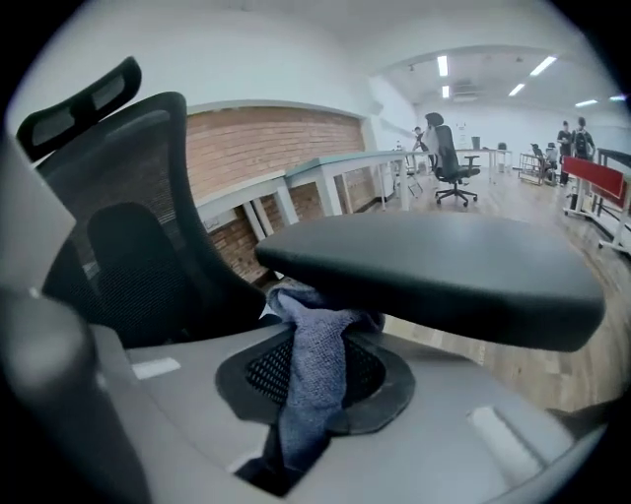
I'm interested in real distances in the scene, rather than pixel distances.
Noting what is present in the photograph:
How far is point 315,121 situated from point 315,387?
1.89 m

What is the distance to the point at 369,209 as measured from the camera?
7.281ft

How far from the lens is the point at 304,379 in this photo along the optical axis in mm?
83

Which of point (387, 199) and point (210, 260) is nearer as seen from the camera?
point (210, 260)

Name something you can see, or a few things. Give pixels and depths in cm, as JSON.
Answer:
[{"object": "brick wall", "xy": [256, 147], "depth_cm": 96.2}, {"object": "blue cloth", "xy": [313, 366], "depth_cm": 8.3}]

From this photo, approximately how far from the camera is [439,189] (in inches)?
80.04

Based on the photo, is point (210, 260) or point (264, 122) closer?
point (210, 260)

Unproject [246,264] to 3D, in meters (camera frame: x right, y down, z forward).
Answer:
(-0.548, 0.093, 1.078)

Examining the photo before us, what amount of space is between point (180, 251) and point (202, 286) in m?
0.07

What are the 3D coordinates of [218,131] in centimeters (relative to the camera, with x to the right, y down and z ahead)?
(-68.9, -83.3, 74.4)

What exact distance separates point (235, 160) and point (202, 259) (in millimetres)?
1024

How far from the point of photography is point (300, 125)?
3.822 feet

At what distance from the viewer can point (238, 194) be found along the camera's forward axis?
18.14 inches

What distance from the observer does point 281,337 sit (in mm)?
83

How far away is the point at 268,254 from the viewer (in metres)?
0.14

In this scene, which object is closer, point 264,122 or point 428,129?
point 264,122

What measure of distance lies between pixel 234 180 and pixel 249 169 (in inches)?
5.89

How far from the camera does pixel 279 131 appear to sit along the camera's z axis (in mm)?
1049
